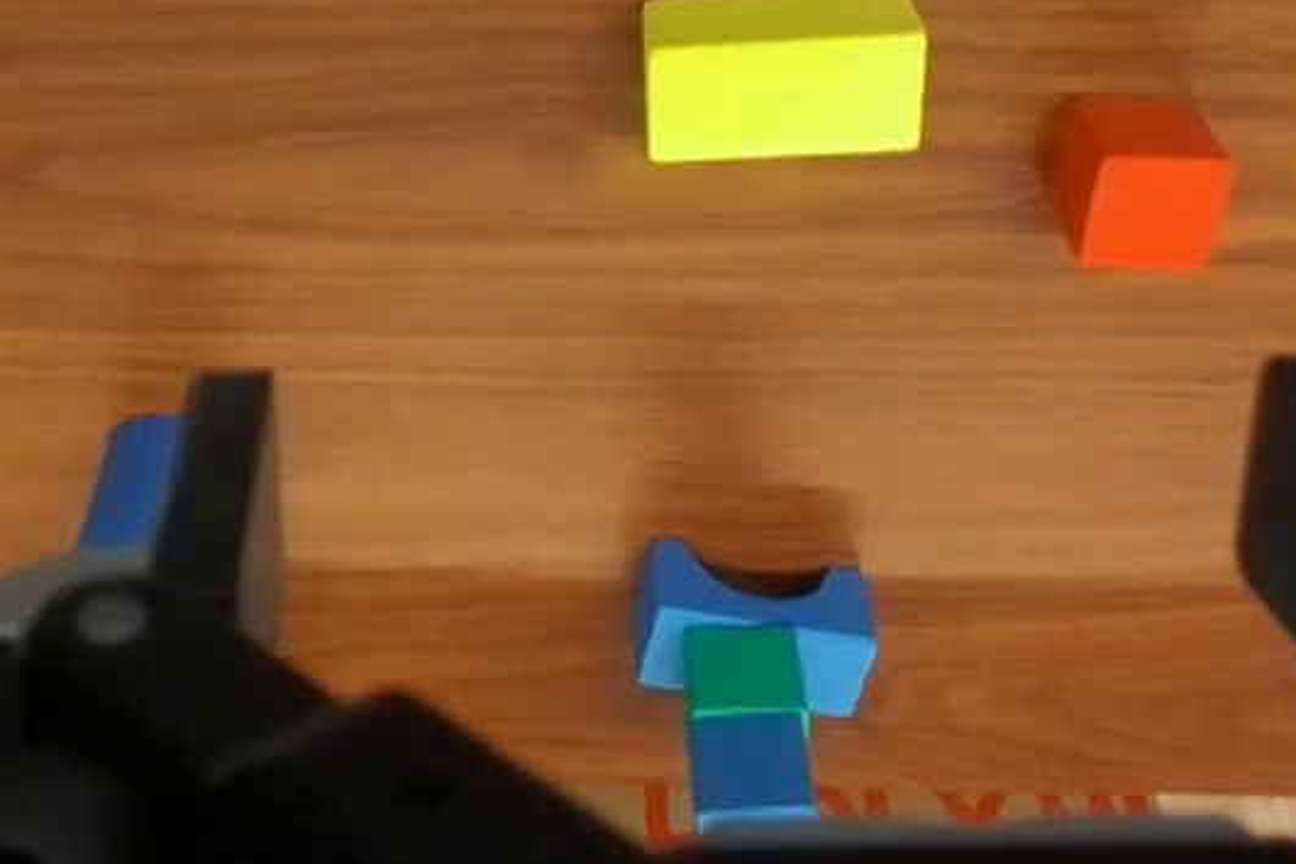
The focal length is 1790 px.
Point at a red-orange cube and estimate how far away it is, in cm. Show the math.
Location: (1143, 184)
Edges: (1043, 184), (1233, 184)
Apparent size = 1233 - 1043 = 190 px
Actual size ≈ 4.3 cm
Distance from the camera = focal length · actual size / apparent size = 1790 · 4.3 / 190 = 40.5 cm
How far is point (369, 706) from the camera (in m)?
0.098
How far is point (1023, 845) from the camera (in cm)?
9.6
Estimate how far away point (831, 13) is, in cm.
40.3
